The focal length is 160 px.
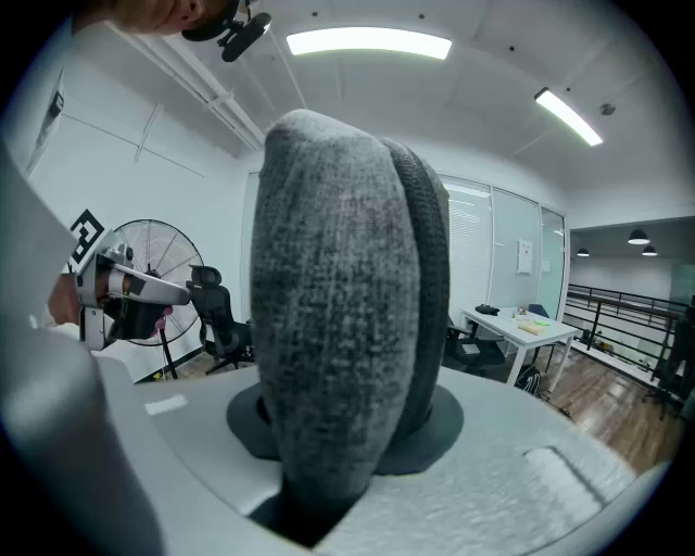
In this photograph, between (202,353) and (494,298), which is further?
(494,298)

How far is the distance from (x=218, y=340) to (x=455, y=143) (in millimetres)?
3333

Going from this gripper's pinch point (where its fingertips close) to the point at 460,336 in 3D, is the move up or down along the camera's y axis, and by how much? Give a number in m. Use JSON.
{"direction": "down", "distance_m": 0.689}

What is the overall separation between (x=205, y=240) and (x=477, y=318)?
3110 mm

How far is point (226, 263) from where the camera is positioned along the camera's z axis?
1.82m

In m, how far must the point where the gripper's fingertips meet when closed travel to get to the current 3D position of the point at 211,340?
1.59

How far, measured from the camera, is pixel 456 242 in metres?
1.67

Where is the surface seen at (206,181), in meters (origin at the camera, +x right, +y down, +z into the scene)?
(-1.627, -1.062, 1.395)

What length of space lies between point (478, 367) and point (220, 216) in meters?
3.31

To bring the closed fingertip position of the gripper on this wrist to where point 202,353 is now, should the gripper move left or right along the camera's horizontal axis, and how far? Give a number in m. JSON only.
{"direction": "left", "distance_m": 1.730}

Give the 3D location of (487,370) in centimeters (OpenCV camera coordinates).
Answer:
(156.3, 109.2, 135.9)

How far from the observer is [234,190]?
5.935ft

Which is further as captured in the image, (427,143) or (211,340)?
(427,143)

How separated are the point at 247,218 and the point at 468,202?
108.08 inches

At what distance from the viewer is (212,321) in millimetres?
1084

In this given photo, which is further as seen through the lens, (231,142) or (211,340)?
(231,142)

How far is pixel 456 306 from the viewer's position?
171.5 centimetres

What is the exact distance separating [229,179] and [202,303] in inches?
65.71

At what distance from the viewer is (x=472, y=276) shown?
5.510ft

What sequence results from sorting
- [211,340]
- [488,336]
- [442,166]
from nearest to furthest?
[211,340] → [488,336] → [442,166]

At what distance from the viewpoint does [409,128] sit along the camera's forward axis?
1583mm

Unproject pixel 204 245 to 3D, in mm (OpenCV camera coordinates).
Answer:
(-1628, -318, 1505)

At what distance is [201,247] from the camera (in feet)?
4.82

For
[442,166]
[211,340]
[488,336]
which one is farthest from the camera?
[442,166]

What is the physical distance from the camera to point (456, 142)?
1.54 m

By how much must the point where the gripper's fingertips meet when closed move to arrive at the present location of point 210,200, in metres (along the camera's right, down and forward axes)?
(-1.607, -0.915, 1.386)

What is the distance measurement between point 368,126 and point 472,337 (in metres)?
2.79
